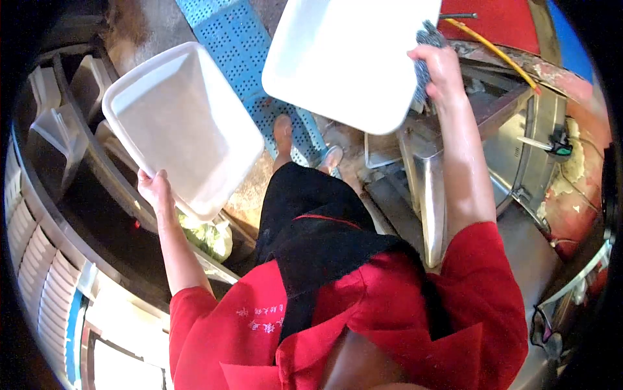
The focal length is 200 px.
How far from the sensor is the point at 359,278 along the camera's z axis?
199 millimetres

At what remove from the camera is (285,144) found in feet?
3.240

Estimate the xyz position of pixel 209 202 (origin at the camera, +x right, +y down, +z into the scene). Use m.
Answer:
(-0.261, 0.026, 0.462)

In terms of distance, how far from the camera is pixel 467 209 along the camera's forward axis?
219 millimetres

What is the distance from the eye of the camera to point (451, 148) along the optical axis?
23.1cm

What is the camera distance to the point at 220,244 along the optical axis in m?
0.950

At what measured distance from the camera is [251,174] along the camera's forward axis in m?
1.131

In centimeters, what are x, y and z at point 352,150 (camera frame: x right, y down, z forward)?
(24.9, -25.7, 118.0)

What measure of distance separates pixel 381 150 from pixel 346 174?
26.2 cm

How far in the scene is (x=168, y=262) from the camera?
0.280 metres

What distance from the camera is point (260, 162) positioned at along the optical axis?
1102 mm

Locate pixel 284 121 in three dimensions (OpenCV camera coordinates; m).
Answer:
(-0.137, -0.358, 0.952)

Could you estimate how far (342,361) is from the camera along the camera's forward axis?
0.131m

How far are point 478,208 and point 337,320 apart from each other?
0.244 m
